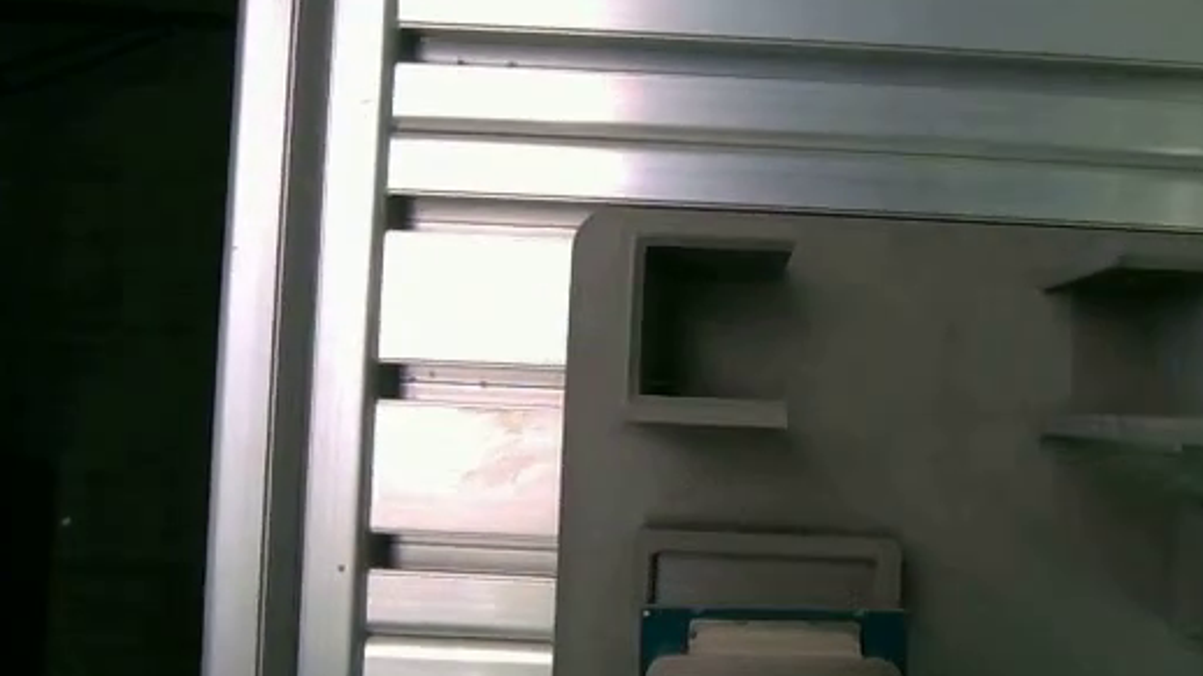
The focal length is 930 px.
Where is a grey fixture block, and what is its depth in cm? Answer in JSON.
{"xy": [1173, 335], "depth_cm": 20.2}
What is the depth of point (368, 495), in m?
0.217
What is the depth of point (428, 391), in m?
0.219
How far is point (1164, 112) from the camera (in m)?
0.220
